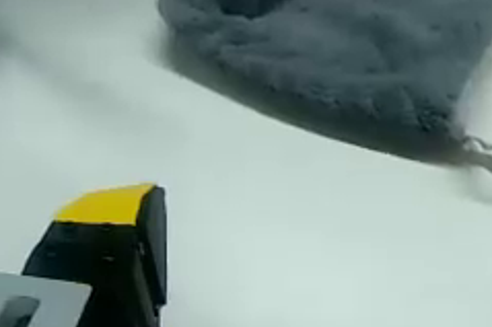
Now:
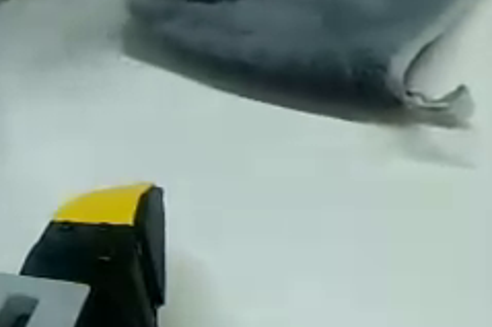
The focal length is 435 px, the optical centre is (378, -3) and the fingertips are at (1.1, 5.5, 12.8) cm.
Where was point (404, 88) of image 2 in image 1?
[465, 132]
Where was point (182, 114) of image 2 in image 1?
[230, 138]
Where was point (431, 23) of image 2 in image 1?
[482, 59]
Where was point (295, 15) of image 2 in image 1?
[339, 38]
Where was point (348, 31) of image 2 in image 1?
[400, 63]
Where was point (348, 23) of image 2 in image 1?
[398, 53]
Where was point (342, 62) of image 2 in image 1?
[406, 106]
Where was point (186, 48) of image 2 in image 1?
[233, 69]
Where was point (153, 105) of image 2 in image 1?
[198, 126]
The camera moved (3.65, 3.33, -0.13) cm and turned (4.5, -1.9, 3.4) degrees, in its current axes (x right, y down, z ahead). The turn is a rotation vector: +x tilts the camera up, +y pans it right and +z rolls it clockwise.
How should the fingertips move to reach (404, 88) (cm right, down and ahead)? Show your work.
Match in image 1: (465, 132)
Lens distortion: small
Without the rotation = (465, 132) rotated by (-4.5, 1.9, -3.4) degrees = (492, 166)
Parallax in x = 492 − 404 = 88 px
Pixels from centre = 492 − 378 = 114 px
Depth = (focal length × move right − pixels from centre × move ahead) ÷ parallax = (435 × 3.65 − 114 × (-0.13)) ÷ 88 = (1587.75 − (-14.82)) ÷ 88 = 1602.57 ÷ 88 = 18.2 cm
Right of the camera = (x − centre x) × depth ÷ focal length = (404 − 378) × 18.2 ÷ 435 = 1.1 cm
Down from the camera = (y − centre y) × depth ÷ focal length = (88 − (-3)) × 18.2 ÷ 435 = 3.8 cm
From the fingertips = (right, down, depth) − fingertips = (1.1, 3.8, 18.2) − (1.1, 5.5, 12.8) = (0.0, -1.7, 5.4) cm
Would the fingertips close on that exact spot? no
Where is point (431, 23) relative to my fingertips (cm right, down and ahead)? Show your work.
Match in image 1: (482, 59)
Lens distortion: small
Without the rotation = (482, 59) rotated by (-4.5, 1.9, -3.4) degrees = (504, 88)
Parallax in x = 504 − 431 = 73 px
Pixels from centre = 504 − 378 = 126 px
Depth = (focal length × move right − pixels from centre × move ahead) ÷ parallax = (435 × 3.65 − 126 × (-0.13)) ÷ 73 = (1587.75 − (-16.38)) ÷ 73 = 1604.13 ÷ 73 = 22.0 cm
Right of the camera = (x − centre x) × depth ÷ focal length = (431 − 378) × 22.0 ÷ 435 = 2.7 cm
Down from the camera = (y − centre y) × depth ÷ focal length = (23 − (-3)) × 22.0 ÷ 435 = 1.3 cm
From the fingertips = (right, down, depth) − fingertips = (2.7, 1.3, 22.0) − (1.1, 5.5, 12.8) = (1.6, -4.2, 9.2) cm
Would the fingertips close on that exact spot? no
